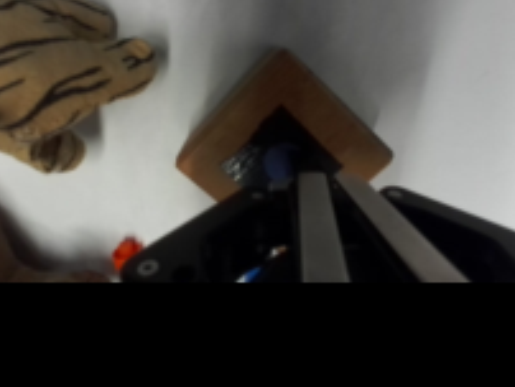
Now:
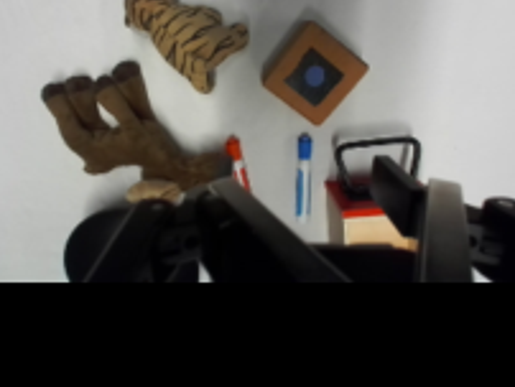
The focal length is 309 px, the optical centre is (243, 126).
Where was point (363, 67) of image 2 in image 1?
[382, 155]
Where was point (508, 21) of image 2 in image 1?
out of view
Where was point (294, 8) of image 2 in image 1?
[258, 21]
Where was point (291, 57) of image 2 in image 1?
[238, 121]
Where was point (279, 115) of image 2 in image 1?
hidden
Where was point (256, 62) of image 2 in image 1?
[179, 113]
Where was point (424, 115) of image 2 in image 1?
hidden
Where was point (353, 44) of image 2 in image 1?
[363, 100]
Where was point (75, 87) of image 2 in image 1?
out of view
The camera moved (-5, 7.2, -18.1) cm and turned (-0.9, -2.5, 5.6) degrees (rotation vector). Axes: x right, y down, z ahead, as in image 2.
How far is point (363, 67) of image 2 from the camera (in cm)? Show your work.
Match in image 1: (382, 155)
Lens distortion: small
With the camera's turn undone = (382, 155) rotated by (0.9, 2.5, -5.6) degrees = (400, 136)
Shift in y = 136 - 67 = 69 px
Pixels from centre = 136 - 126 = 10 px
Depth = (focal length * move down - pixels from centre * move ahead) / shift = (309 * 7.2 - 10 * (-18.1)) / 69 = (2224.8 - (-181)) / 69 = 2405.8 / 69 = 34.9 cm
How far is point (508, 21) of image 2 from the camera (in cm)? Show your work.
Match in image 1: out of view, so can't triangulate
Depth by eye: about 36.5 cm
